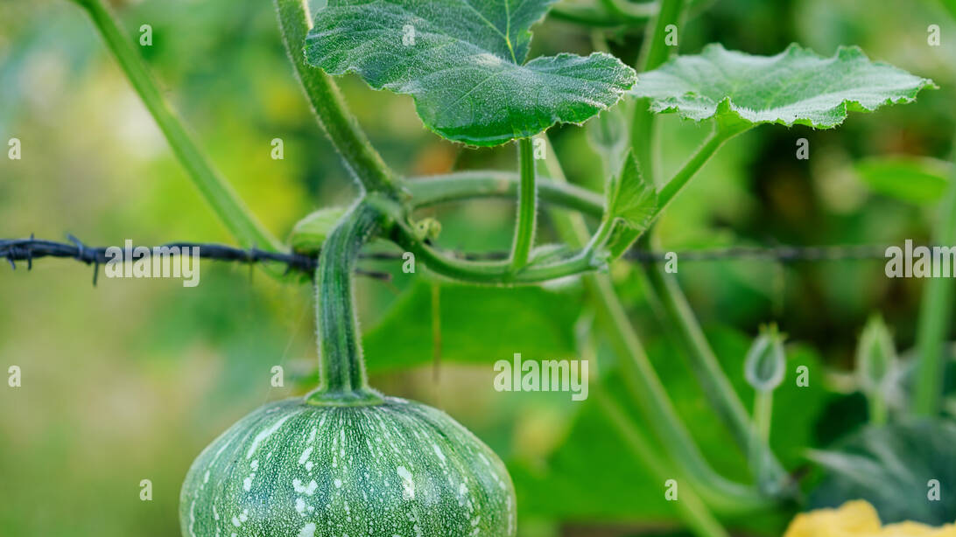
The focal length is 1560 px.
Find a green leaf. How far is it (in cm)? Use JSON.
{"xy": [776, 87], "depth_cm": 53.3}
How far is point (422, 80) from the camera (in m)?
0.483
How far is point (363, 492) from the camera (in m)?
0.506
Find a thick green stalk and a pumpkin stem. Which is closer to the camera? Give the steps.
Thick green stalk: at (946, 235), depth ≈ 77.4 cm
Pumpkin stem: at (342, 309), depth ≈ 52.2 cm
Depths: 52.2 < 77.4
Closer: pumpkin stem
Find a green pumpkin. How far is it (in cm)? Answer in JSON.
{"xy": [348, 499], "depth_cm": 50.5}
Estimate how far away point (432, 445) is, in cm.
52.6
